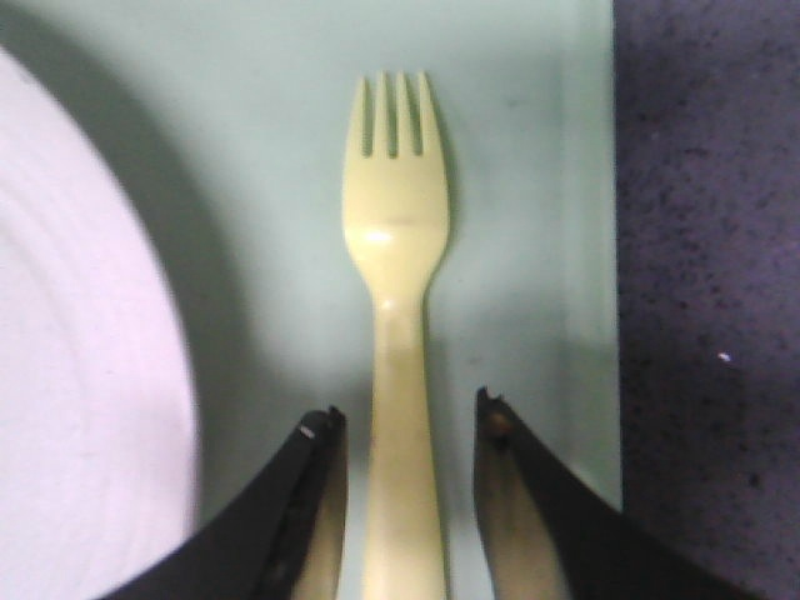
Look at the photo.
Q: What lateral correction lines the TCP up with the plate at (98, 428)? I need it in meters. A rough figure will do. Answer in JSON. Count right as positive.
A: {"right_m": -0.08}
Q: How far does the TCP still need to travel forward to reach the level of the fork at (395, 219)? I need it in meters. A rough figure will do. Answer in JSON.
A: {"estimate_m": 0.05}
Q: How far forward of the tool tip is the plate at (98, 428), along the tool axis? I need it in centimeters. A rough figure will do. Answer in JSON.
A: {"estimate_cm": 4}
